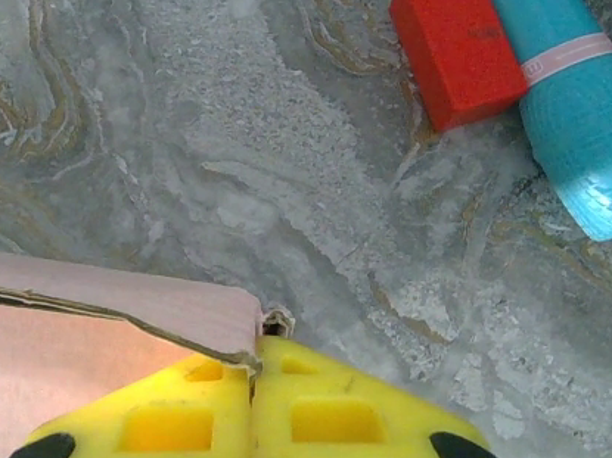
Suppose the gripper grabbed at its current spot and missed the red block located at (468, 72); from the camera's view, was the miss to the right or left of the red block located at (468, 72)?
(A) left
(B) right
(A)
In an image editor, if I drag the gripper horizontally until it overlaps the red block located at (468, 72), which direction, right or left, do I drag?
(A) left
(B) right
(B)
